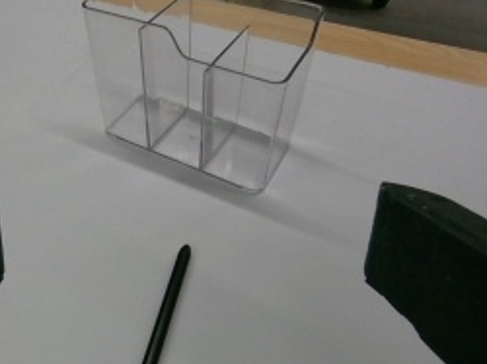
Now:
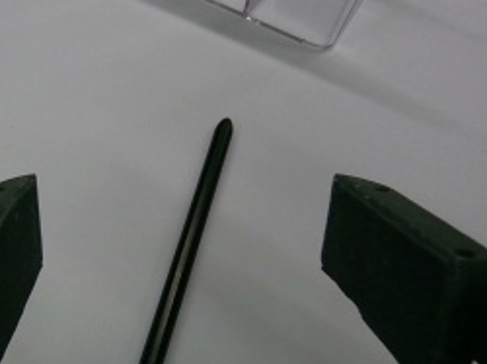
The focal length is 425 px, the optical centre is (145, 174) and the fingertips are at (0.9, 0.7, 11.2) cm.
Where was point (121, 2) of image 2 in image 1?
[114, 164]
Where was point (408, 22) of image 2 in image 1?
[317, 170]
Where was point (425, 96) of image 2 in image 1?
[331, 223]
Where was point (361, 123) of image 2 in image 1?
[285, 245]
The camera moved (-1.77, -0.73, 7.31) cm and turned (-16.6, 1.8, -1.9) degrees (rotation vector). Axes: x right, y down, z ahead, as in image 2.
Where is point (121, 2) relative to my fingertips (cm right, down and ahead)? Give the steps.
Same point in image 1: (114, 164)
Lens distortion: small
Corrected for the turn = (114, 164) rotated by (16.6, -1.8, 1.9) degrees = (101, 35)
Parallax in y = 35 - 2 = 33 px
Pixels from centre = 35 - 174 = -139 px
Depth = (focal length * move down - pixels from centre * move ahead) / parallax = (425 * (-0.73) - (-139) * 7.31) / 33 = (-310.25 - (-1016.09)) / 33 = 705.84 / 33 = 21.4 cm
Right of the camera = (x - centre x) * depth / focal length = (121 - 145) * 21.4 / 425 = -1.2 cm
Down from the camera = (y - centre y) * depth / focal length = (2 - 174) * 21.4 / 425 = -8.7 cm
From the fingertips = (right, down, depth) - fingertips = (-1.2, -8.7, 21.4) - (0.9, 0.7, 11.2) = (-2.1, -9.4, 10.2) cm
Between the fingers? no
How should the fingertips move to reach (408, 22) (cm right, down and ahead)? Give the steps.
Same point in image 1: (317, 170)
Lens distortion: small
Corrected for the turn = (317, 170) rotated by (16.6, -1.8, 1.9) degrees = (311, 50)
Parallax in x = 311 - 408 = -97 px
Pixels from centre = 311 - 145 = 166 px
Depth = (focal length * move right - pixels from centre * move ahead) / parallax = (425 * (-1.77) - 166 * 7.31) / (-97) = (-752.25 - 1213.46) / (-97) = -1965.71 / (-97) = 20.3 cm
Right of the camera = (x - centre x) * depth / focal length = (408 - 145) * 20.3 / 425 = 12.6 cm
Down from the camera = (y - centre y) * depth / focal length = (22 - 174) * 20.3 / 425 = -7.3 cm
From the fingertips = (right, down, depth) - fingertips = (12.6, -7.3, 20.3) - (0.9, 0.7, 11.2) = (11.7, -8.0, 9.1) cm
Between the fingers? no
